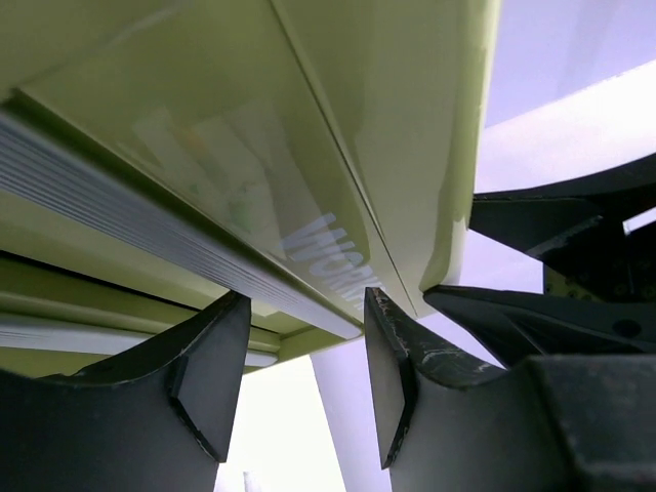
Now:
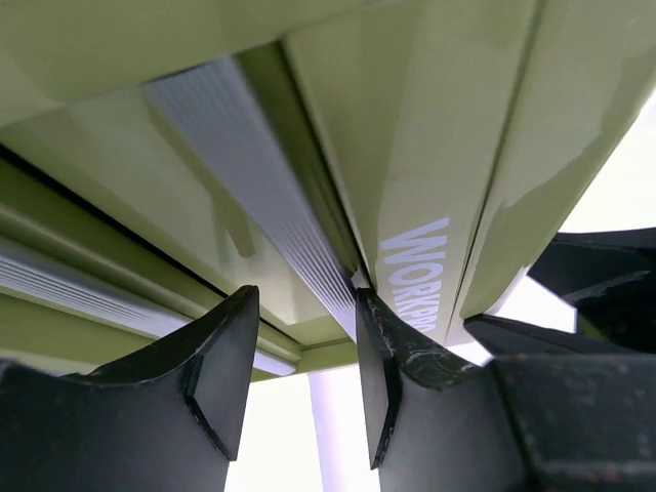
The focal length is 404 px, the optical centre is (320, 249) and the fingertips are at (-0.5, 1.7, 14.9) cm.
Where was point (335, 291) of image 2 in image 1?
[264, 289]
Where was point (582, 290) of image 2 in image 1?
[544, 243]
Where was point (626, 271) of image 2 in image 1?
[582, 218]
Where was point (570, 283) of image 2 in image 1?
[533, 237]
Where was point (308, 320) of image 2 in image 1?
[272, 313]
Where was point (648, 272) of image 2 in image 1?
[601, 217]
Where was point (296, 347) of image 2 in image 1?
[275, 338]
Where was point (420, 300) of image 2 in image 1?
[360, 285]
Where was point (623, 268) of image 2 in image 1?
[578, 215]
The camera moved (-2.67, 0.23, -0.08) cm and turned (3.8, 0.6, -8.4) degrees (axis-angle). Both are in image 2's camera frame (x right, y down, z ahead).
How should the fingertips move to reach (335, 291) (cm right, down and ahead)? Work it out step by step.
Match in image 1: (264, 289)
Lens distortion: small
With the camera's turn undone = (264, 289) rotated by (-3.8, -0.6, 8.4) degrees = (252, 307)
Disparity in x = 252 - 335 = -83 px
Pixels from centre = 252 - 320 = -68 px
Depth = (focal length * move right - pixels from centre * move ahead) / disparity = (404 * (-2.67) - (-68) * (-0.08)) / (-83) = (-1078.68 - 5.44) / (-83) = -1084.12 / (-83) = 13.1 cm
Right of the camera = (x - centre x) * depth / focal length = (335 - 320) * 13.1 / 404 = 0.5 cm
Down from the camera = (y - centre y) * depth / focal length = (291 - 249) * 13.1 / 404 = 1.4 cm
Offset = (right, down, depth) - fingertips = (0.5, 1.4, 13.1) - (-0.5, 1.7, 14.9) = (1.0, -0.3, -1.8) cm
Between the fingers? maybe
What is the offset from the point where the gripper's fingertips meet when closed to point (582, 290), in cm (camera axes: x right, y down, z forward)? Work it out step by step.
Match in image 1: (544, 243)
Lens distortion: small
With the camera's turn undone = (544, 243) rotated by (-3.8, -0.6, 8.4) degrees = (536, 302)
Disparity in x = 536 - 582 = -46 px
Pixels from centre = 536 - 320 = 216 px
Depth = (focal length * move right - pixels from centre * move ahead) / disparity = (404 * (-2.67) - 216 * (-0.08)) / (-46) = (-1078.68 - (-17.28)) / (-46) = -1061.4 / (-46) = 23.1 cm
Right of the camera ~ 15.2 cm
Down from the camera ~ 2.4 cm
Offset = (right, down, depth) - fingertips = (15.2, 2.4, 23.1) - (-0.5, 1.7, 14.9) = (15.7, 0.7, 8.2) cm
Between the fingers? no
